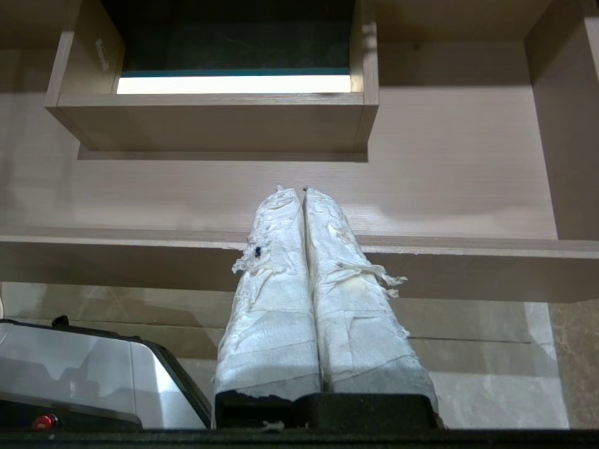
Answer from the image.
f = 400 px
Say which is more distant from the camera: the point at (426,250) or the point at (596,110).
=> point at (596,110)
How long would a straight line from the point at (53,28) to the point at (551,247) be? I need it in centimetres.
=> 71.4
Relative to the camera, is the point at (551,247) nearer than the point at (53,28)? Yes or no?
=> Yes.
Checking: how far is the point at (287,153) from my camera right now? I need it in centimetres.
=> 57.1
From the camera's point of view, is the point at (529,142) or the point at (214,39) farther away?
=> point at (214,39)
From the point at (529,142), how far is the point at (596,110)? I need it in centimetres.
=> 10.3
